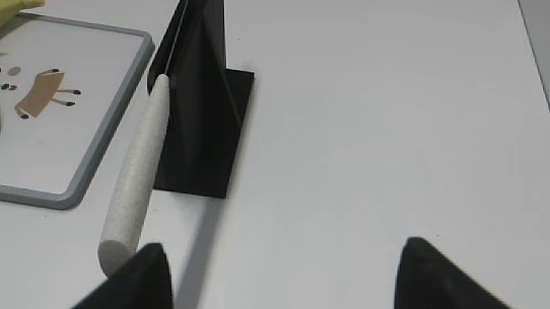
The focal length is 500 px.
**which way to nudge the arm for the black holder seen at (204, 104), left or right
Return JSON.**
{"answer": "left"}

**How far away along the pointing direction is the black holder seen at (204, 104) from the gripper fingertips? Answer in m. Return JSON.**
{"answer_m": 0.301}

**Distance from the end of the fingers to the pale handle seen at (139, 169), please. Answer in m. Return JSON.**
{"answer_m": 0.185}

